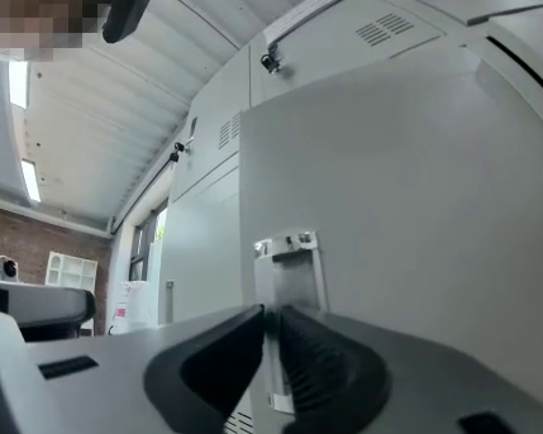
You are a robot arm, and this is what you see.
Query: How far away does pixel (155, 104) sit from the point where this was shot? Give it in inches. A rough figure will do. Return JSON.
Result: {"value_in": 61}
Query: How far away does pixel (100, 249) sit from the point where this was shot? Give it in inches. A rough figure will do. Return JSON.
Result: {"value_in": 129}
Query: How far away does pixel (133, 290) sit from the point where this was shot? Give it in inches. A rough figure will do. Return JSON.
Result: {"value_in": 46}
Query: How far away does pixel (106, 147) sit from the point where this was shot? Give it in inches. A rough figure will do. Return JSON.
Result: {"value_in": 73}
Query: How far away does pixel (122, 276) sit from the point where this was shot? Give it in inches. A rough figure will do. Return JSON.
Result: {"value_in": 112}
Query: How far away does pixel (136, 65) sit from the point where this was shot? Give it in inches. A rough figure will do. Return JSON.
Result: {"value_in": 45}
